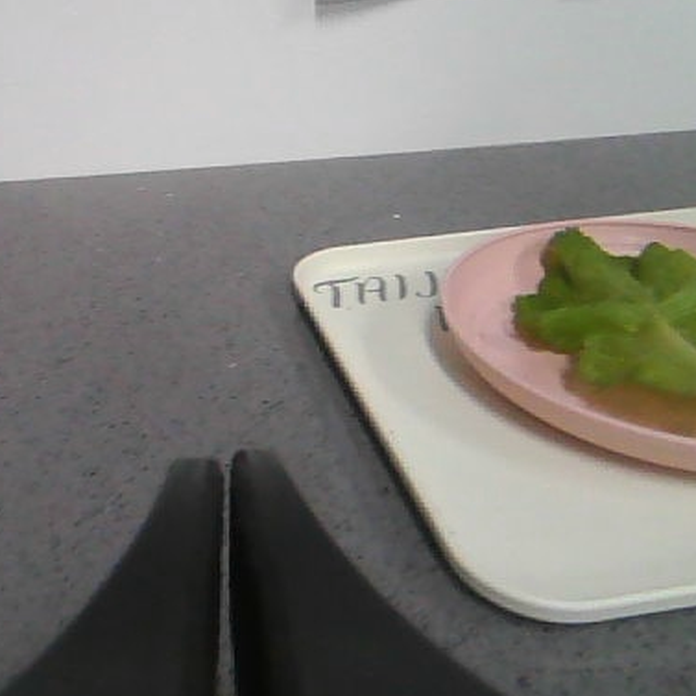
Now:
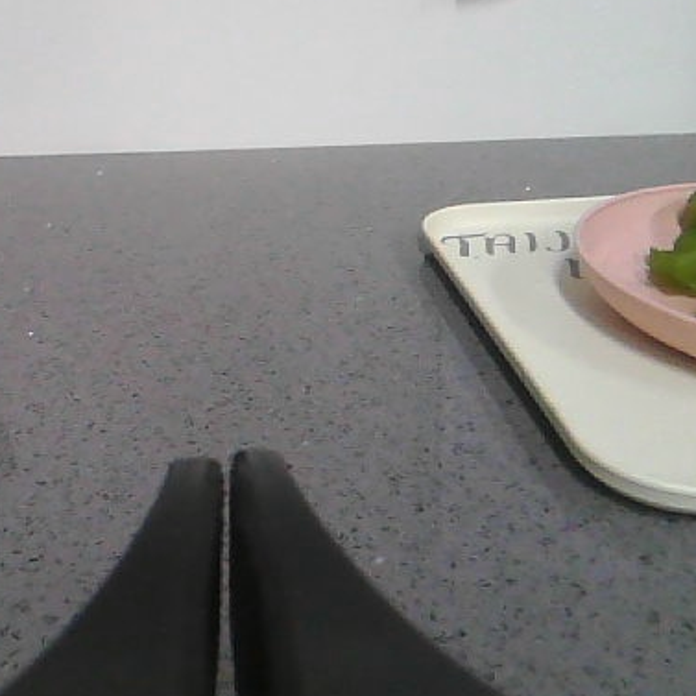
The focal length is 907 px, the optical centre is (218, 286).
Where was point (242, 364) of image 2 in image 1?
[113, 462]
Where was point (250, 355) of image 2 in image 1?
[120, 448]
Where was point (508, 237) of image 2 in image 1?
[379, 281]
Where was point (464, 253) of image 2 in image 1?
[336, 304]
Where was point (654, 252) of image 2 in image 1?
[519, 299]
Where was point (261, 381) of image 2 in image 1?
[133, 482]
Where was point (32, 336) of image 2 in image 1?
out of view
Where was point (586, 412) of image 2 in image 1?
[460, 502]
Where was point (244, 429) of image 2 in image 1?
[116, 550]
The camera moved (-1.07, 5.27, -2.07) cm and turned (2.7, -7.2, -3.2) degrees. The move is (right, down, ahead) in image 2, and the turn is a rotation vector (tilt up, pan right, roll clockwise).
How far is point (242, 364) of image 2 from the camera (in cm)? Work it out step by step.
Same point in image 1: (113, 462)
Lens distortion: small
With the camera's turn undone = (113, 462) rotated by (-2.7, 7.2, 3.2) degrees = (216, 502)
Disparity in y = 502 - 364 = 138 px
Pixels from centre = 502 - 286 = 216 px
Depth = (focal length * move down - pixels from centre * move ahead) / disparity = (907 * 5.27 - 216 * (-2.07)) / 138 = (4779.89 - (-447.12)) / 138 = 5227.01 / 138 = 37.9 cm
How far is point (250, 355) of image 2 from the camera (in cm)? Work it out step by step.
Same point in image 1: (120, 448)
Lens distortion: small
With the camera's turn undone = (120, 448) rotated by (-2.7, 7.2, 3.2) degrees = (224, 489)
Disparity in y = 489 - 355 = 134 px
Pixels from centre = 489 - 286 = 203 px
Depth = (focal length * move down - pixels from centre * move ahead) / disparity = (907 * 5.27 - 203 * (-2.07)) / 134 = (4779.89 - (-420.21)) / 134 = 5200.1 / 134 = 38.8 cm
